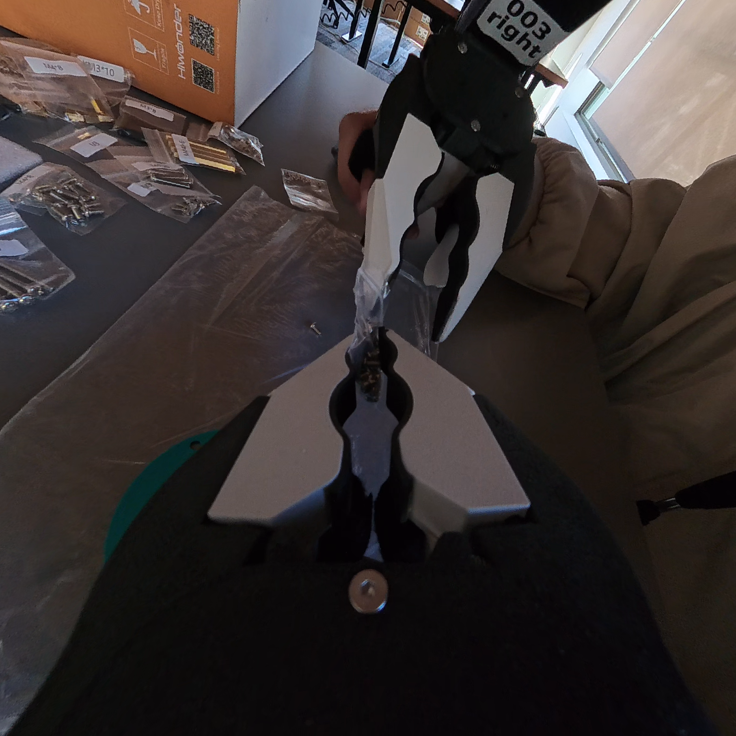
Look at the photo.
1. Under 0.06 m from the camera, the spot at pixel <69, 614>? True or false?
False
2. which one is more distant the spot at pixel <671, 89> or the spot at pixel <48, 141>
The spot at pixel <671, 89>
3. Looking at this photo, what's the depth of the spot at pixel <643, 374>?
0.292 m
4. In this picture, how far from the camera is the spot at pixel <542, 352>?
0.286 m
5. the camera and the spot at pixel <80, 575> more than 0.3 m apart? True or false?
False
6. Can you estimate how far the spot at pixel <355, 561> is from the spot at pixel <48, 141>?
0.301 m
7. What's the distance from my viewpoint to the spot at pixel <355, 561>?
0.146 m
